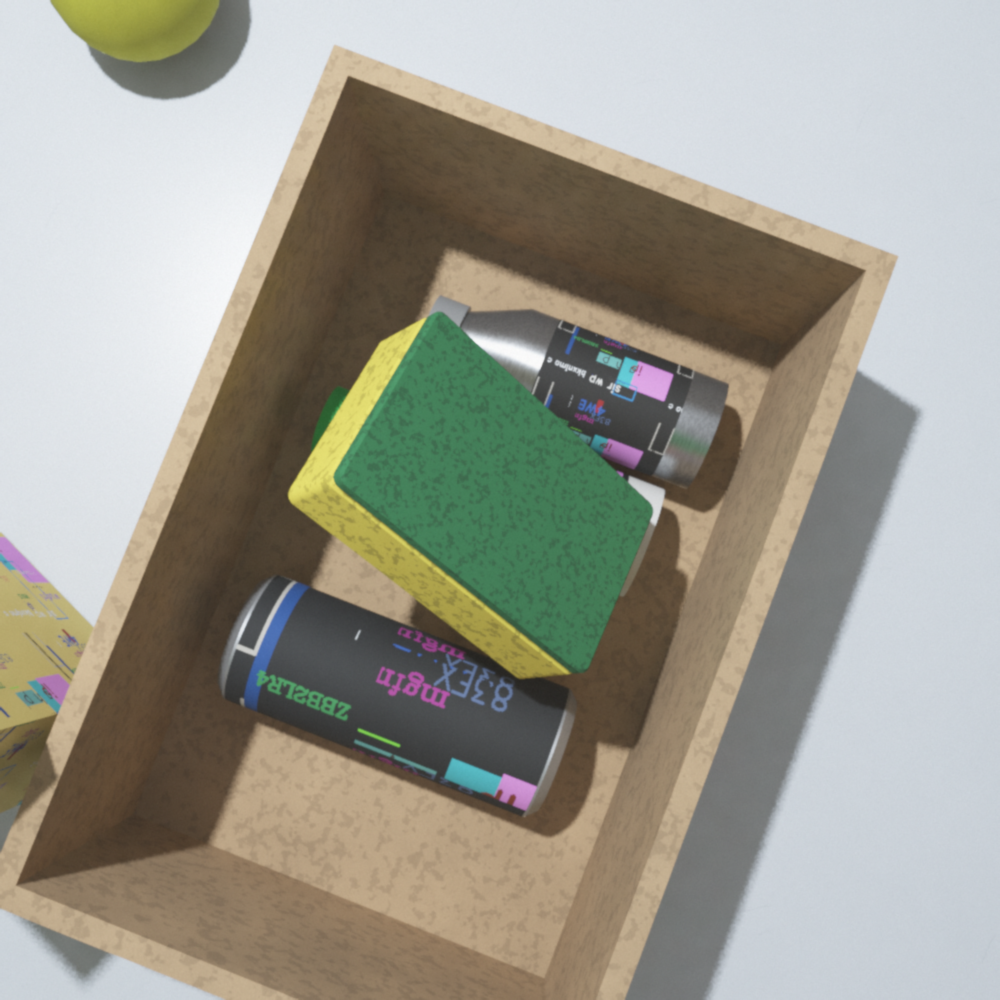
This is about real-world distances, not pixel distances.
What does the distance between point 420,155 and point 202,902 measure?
285 millimetres

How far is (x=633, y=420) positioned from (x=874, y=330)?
12.8 cm

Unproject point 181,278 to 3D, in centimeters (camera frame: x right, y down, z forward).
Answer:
(-13.8, -9.6, 50.4)

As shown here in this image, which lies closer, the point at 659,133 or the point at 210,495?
the point at 210,495

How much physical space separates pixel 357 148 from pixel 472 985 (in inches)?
12.47

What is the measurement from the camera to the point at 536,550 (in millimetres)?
382

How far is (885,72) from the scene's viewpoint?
0.510m

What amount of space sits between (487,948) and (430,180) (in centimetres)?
31.3

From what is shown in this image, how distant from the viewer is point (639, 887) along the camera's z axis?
36.6 centimetres

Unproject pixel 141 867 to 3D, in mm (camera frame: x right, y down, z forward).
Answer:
(-131, 135, 426)

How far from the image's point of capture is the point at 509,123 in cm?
38.5

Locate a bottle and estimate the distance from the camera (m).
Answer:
(604, 388), 0.450 m

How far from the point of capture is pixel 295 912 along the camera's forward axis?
1.448ft

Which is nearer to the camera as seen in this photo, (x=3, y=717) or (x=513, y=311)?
(x=3, y=717)

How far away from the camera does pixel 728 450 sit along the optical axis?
49.4 cm

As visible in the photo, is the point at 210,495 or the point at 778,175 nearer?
the point at 210,495

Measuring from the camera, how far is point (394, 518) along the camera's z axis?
35.1cm

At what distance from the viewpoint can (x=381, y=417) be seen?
35.4cm
